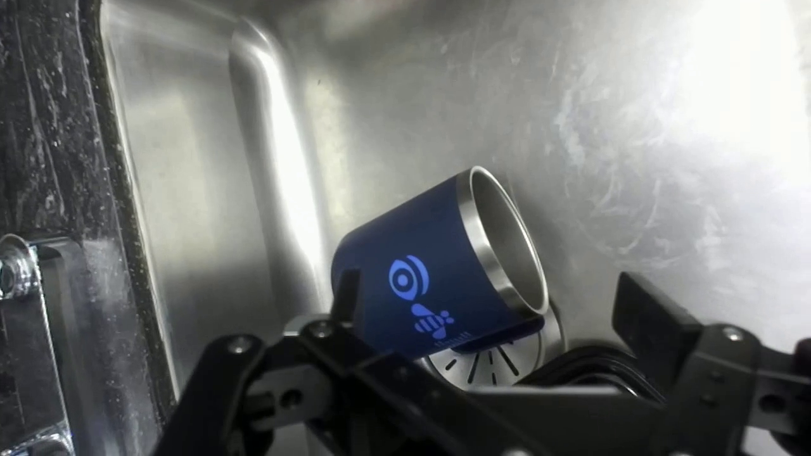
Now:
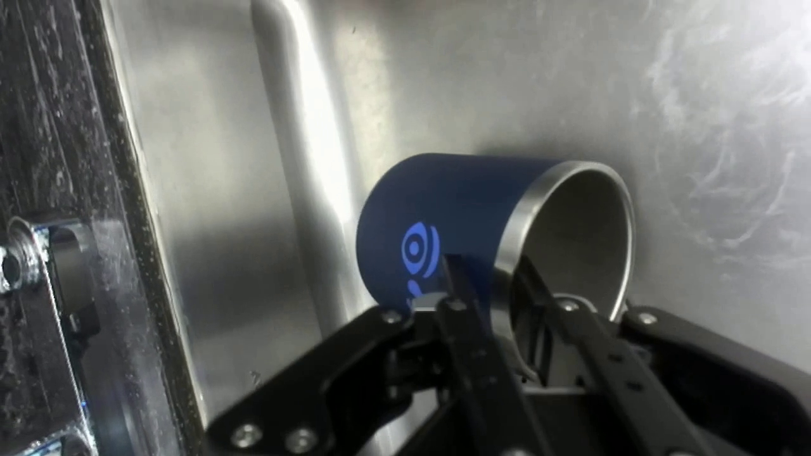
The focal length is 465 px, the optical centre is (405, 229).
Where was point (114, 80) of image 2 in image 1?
[114, 115]
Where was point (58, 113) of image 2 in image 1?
[55, 142]
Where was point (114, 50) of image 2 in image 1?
[114, 91]
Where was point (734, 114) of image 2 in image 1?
[617, 153]
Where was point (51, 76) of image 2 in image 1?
[52, 111]
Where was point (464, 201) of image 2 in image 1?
[417, 214]
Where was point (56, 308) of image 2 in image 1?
[46, 318]
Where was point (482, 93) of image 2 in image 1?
[430, 134]
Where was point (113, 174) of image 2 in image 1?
[110, 195]
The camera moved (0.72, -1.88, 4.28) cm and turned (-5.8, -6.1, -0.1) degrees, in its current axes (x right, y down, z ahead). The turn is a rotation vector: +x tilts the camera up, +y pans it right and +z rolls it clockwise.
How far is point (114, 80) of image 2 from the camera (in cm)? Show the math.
Same point in image 1: (114, 115)
Lens distortion: small
With the camera's turn undone = (114, 115) rotated by (5.8, 6.1, 0.1) degrees = (172, 72)
Parallax in x = 172 - 114 = 58 px
Pixels from centre = 172 - 405 = -233 px
Depth = (focal length * move right - pixels from centre * move ahead) / parallax = (465 * 0.72 - (-233) * 4.28) / 58 = (334.8 - (-997.24)) / 58 = 1332.04 / 58 = 23.0 cm
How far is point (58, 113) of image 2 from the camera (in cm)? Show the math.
Same point in image 1: (55, 142)
Lens distortion: small
With the camera's turn undone = (55, 142) rotated by (5.8, 6.1, 0.1) degrees = (120, 100)
Parallax in x = 120 - 58 = 62 px
Pixels from centre = 120 - 405 = -285 px
Depth = (focal length * move right - pixels from centre * move ahead) / parallax = (465 * 0.72 - (-285) * 4.28) / 62 = (334.8 - (-1219.8)) / 62 = 1554.6 / 62 = 25.1 cm
